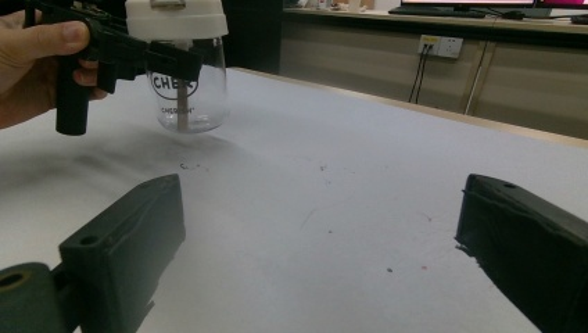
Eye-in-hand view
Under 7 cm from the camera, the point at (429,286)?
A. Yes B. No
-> B. No
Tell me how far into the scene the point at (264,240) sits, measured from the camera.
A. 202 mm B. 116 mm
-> A. 202 mm
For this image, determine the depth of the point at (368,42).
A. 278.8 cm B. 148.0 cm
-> B. 148.0 cm
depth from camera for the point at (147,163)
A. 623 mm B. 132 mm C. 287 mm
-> C. 287 mm
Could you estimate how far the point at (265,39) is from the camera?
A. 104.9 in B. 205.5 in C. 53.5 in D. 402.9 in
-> C. 53.5 in
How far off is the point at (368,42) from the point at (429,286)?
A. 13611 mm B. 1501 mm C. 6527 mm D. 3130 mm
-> B. 1501 mm
